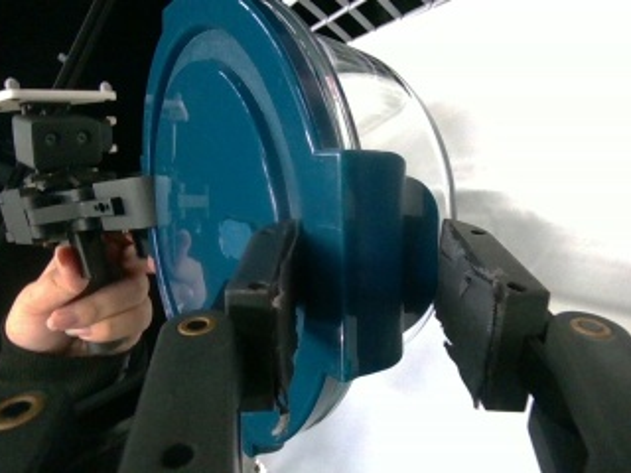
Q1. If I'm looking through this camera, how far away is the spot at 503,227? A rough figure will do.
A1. 37 centimetres

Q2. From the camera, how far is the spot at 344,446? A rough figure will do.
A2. 44 centimetres

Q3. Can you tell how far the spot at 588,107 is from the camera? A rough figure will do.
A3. 36 centimetres

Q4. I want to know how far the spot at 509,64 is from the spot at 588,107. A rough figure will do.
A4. 11 centimetres

